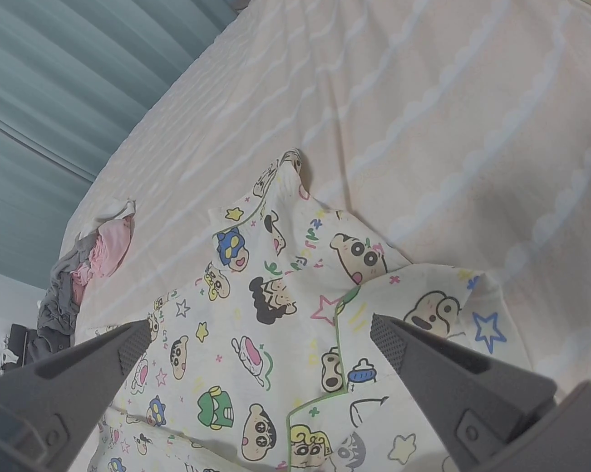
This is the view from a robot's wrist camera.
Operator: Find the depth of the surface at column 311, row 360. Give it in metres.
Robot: about 0.180 m
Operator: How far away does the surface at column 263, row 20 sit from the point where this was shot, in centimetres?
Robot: about 39.9 cm
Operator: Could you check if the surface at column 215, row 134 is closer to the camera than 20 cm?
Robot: no
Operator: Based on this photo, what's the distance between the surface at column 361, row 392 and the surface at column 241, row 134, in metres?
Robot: about 0.368 m
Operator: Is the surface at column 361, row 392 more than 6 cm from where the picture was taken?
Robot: yes
